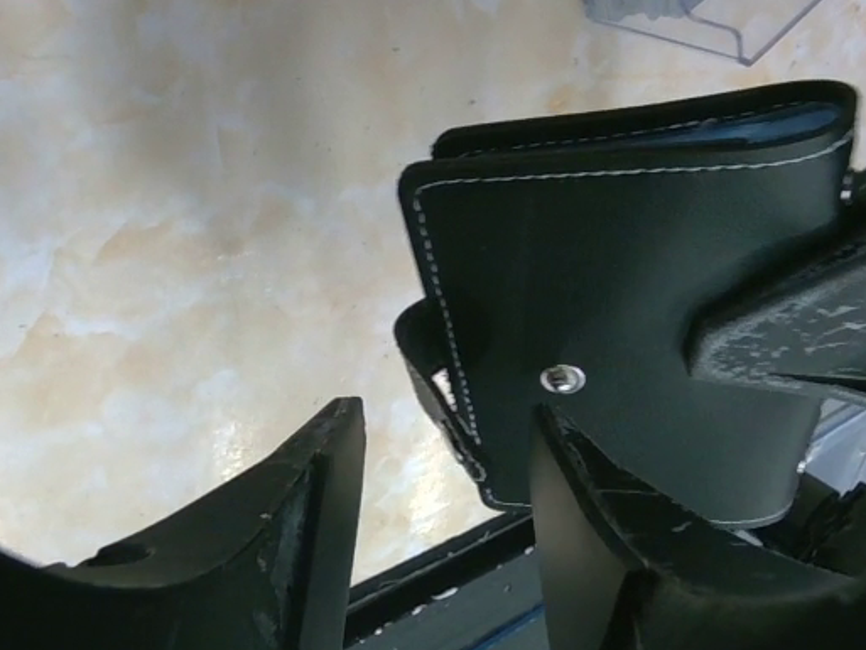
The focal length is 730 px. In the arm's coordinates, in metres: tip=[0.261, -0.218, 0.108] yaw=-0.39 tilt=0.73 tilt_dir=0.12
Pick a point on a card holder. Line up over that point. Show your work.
Card holder: at (595, 218)
Where the gripper would land: (239, 259)
Offset right in the picture ≈ 0.019 m
Offset up in the picture ≈ 0.046 m
Picture right, in the arm's axes = (cos(yaw), sin(yaw)) = (cos(-0.39), sin(-0.39)) = (0.925, -0.380)
Picture up, in the arm's axes = (-sin(yaw), cos(yaw)) = (0.380, 0.925)
Move = offset right · picture right + offset up · picture up = 0.019 · (0.925, -0.380) + 0.046 · (0.380, 0.925) = (0.035, 0.035) m
Goal = tip + move = (0.261, -0.218) + (0.035, 0.035) = (0.296, -0.183) m
Distance to move = √(0.035² + 0.035²) = 0.049 m
Lined up to begin with (within 0.02 m)? 0.049 ≥ 0.02, so no
